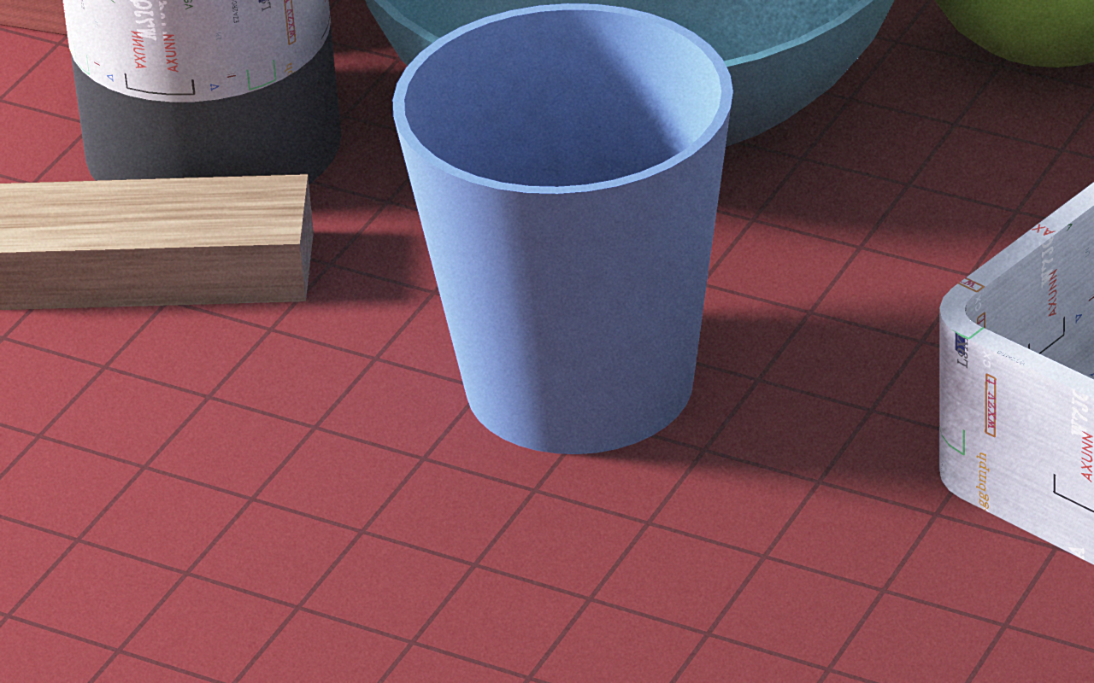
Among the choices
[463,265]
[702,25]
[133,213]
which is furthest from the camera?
[702,25]

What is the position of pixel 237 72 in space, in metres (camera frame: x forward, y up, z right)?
(1.265, 0.076, -0.088)

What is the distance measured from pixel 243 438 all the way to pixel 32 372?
0.07 metres

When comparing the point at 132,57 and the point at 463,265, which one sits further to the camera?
the point at 132,57

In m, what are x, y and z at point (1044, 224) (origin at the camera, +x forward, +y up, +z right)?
(1.177, 0.031, 0.131)

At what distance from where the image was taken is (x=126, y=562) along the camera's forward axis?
3.833 feet

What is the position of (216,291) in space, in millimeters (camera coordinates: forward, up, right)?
(1255, 14, -93)

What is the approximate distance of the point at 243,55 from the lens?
1.26m

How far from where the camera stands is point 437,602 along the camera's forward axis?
1149mm

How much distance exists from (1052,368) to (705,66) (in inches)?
4.99

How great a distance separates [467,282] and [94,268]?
13.7 centimetres

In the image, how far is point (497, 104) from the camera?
1204 millimetres

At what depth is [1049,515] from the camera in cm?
115.0

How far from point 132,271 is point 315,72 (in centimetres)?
8.4

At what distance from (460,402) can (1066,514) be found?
0.17 metres

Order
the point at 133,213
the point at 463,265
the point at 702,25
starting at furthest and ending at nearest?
the point at 702,25 > the point at 133,213 > the point at 463,265

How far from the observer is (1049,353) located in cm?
119.5

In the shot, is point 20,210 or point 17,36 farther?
point 17,36

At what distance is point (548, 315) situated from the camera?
115.9cm

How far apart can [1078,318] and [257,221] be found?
23.2cm

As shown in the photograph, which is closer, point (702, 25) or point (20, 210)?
point (20, 210)

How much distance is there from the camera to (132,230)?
4.114ft

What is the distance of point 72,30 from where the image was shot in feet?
4.20
